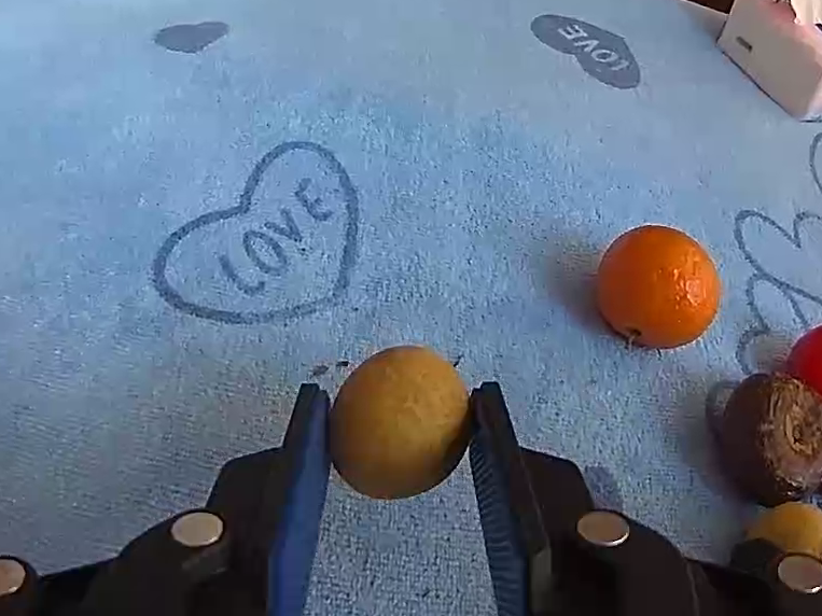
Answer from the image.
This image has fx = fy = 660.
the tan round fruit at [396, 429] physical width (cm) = 2.4
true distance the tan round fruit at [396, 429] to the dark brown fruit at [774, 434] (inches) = 4.7
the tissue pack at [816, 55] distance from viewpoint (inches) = 13.3
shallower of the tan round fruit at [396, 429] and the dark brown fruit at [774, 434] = tan round fruit
